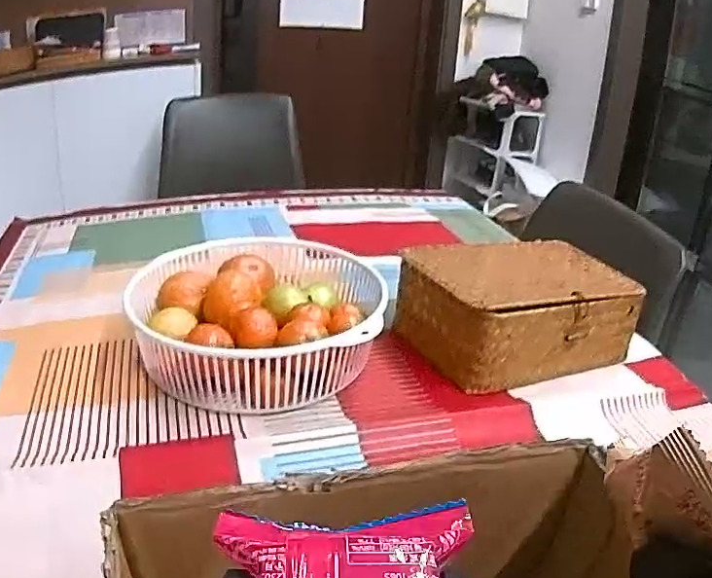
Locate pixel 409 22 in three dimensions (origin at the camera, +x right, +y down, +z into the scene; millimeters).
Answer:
(220, -1139, 2352)

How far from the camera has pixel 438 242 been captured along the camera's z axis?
97.2cm

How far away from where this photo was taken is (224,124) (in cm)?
163.6

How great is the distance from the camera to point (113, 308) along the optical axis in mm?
695

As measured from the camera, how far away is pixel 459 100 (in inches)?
90.66

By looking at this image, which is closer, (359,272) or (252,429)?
(252,429)

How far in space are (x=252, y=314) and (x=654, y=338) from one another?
0.547 meters

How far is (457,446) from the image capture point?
1.620 feet

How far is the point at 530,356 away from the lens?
0.579 m

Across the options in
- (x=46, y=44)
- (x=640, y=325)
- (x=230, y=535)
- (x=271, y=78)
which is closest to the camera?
(x=230, y=535)

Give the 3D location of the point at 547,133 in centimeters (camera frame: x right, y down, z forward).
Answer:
(72.4, -62.8, 219.4)

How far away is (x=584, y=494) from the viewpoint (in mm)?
280

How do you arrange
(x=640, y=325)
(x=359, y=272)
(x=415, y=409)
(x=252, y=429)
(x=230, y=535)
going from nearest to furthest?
(x=230, y=535) → (x=252, y=429) → (x=415, y=409) → (x=359, y=272) → (x=640, y=325)

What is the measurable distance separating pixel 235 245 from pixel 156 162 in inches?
51.12

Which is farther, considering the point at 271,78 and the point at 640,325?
the point at 271,78

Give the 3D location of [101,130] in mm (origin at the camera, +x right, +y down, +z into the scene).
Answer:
(-786, -538, 1745)

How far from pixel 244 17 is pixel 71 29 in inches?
26.41

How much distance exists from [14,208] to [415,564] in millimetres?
2013

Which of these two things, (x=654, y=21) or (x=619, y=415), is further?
(x=654, y=21)

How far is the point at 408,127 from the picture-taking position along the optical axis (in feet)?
8.393

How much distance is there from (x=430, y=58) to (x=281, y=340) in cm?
213.2

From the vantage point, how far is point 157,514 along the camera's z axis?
0.219m

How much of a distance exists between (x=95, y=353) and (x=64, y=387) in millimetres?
66
